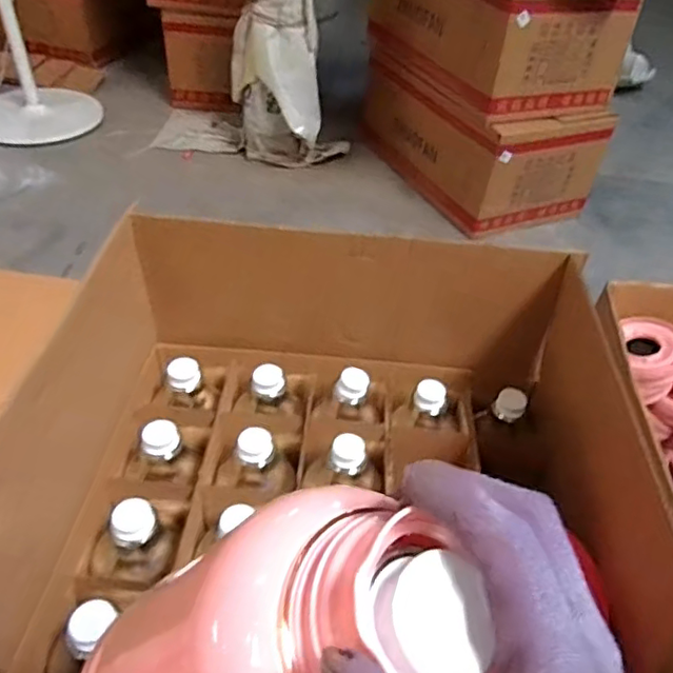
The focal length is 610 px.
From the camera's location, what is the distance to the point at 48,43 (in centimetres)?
230.7

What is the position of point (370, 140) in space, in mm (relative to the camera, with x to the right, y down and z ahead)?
(126, -693, 2150)

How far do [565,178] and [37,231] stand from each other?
1.457 metres

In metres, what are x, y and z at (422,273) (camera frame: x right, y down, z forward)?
(0.132, -0.095, 0.908)

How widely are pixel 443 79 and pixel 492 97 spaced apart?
8.86 inches

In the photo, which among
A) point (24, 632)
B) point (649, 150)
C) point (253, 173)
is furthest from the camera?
point (649, 150)

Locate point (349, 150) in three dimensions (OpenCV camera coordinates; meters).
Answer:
(0.049, -0.628, 2.055)

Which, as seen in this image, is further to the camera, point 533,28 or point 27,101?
point 27,101

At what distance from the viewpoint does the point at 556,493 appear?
0.845 meters

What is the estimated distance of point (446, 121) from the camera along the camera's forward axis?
1.723 meters

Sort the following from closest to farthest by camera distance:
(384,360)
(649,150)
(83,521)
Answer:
(83,521), (384,360), (649,150)

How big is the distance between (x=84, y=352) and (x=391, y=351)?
0.463 m

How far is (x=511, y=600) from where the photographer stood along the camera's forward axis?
18.6cm

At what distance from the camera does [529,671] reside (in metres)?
0.178

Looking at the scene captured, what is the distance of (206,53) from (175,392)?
5.237 ft

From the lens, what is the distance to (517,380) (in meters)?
0.933

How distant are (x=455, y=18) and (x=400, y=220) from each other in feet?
1.851

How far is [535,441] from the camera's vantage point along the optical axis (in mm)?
900

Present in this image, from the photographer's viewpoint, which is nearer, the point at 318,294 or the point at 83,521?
the point at 83,521

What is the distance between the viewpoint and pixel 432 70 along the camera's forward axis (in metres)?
1.700

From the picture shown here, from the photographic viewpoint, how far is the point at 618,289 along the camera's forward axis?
100.1cm

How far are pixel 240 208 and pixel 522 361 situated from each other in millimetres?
1148

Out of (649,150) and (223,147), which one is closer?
(223,147)
